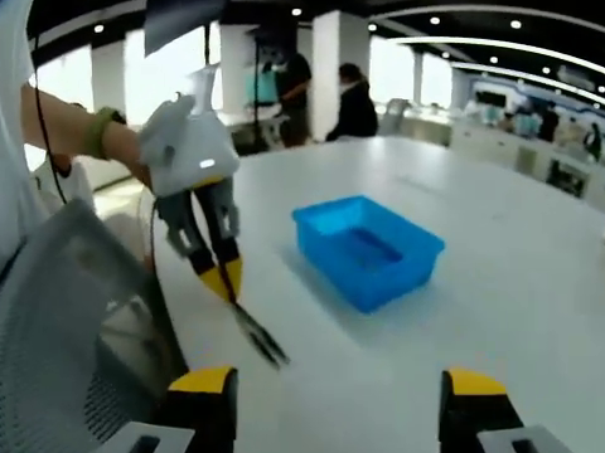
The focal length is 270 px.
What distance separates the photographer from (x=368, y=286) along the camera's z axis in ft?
0.79

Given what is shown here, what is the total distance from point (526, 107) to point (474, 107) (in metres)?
1.10

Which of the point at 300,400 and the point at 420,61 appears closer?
the point at 300,400

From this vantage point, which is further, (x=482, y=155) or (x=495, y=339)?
(x=482, y=155)

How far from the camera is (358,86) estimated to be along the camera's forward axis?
1754 mm

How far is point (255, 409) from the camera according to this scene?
0.570 feet

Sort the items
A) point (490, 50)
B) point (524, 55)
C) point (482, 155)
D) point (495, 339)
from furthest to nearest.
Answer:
point (490, 50) > point (524, 55) > point (482, 155) > point (495, 339)

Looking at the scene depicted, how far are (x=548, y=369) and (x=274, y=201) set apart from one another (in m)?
0.52

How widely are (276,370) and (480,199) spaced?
1.932 ft

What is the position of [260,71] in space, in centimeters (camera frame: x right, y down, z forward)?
(-36.2, -121.0, 181.9)

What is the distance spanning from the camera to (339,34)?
123.89 inches

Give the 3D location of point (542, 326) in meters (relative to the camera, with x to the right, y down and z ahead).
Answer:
(0.277, 0.116, 0.201)

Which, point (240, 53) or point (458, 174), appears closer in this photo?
point (458, 174)

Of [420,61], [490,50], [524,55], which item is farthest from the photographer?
[420,61]

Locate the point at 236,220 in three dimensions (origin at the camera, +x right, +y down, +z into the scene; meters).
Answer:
(-0.069, -0.006, 0.273)

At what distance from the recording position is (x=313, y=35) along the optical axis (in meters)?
3.53

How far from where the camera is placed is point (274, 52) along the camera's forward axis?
1.74 meters

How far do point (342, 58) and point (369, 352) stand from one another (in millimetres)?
4115

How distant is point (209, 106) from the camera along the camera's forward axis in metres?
0.85

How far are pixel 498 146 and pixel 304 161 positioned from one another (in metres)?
2.23

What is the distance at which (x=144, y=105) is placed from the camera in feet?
10.48

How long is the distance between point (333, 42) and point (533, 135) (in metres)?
3.89

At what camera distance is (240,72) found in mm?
3691
